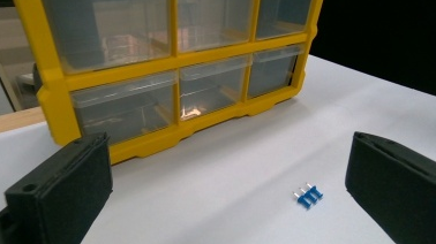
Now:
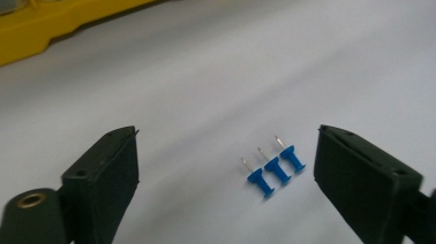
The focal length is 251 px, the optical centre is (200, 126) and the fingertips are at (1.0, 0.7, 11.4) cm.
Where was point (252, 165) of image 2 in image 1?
[298, 195]
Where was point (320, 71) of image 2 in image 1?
[320, 154]
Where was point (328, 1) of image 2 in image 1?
[316, 118]
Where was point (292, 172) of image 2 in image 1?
[316, 197]
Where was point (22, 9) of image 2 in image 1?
[171, 126]
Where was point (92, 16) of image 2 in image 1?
[200, 128]
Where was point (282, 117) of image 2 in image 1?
[306, 174]
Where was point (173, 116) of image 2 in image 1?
[253, 175]
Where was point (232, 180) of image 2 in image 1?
[289, 201]
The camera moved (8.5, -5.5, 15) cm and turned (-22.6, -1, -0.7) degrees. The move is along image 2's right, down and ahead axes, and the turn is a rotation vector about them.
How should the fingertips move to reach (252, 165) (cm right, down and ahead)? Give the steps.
In image 1: (298, 195)
Lens distortion: small
With the camera's turn undone = (298, 195) rotated by (22.6, 1, 0.7) degrees = (300, 95)
Disparity in y = 95 - 165 = -70 px
Pixels from centre = 95 - 126 = -31 px
Depth = (focal length * move down - pixels from centre * move ahead) / disparity = (251 * (-5.5) - (-31) * 15) / (-70) = (-1380.5 - (-465)) / (-70) = -915.5 / (-70) = 13.1 cm
Right of the camera = (x - centre x) * depth / focal length = (252 - 200) * 13.1 / 251 = 2.7 cm
Down from the camera = (y - centre y) * depth / focal length = (165 - 126) * 13.1 / 251 = 2.0 cm
Offset = (right, down, depth) - fingertips = (2.7, 2.0, 13.1) - (1.0, 0.7, 11.4) = (1.7, 1.3, 1.7) cm
Would the fingertips close on that exact spot? maybe
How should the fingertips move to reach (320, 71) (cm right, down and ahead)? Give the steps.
In image 1: (320, 154)
Lens distortion: small, but the parallax is too slight for a reliable depth
Estimated depth ~ 17.5 cm
Right of the camera = (x - centre x) * depth / focal length = (320 - 200) * 17.5 / 251 = 8.4 cm
Down from the camera = (y - centre y) * depth / focal length = (71 - 126) * 17.5 / 251 = -3.8 cm
Offset = (right, down, depth) - fingertips = (8.4, -3.8, 17.5) - (1.0, 0.7, 11.4) = (7.4, -4.5, 6.1) cm
Would the fingertips close on that exact spot? no
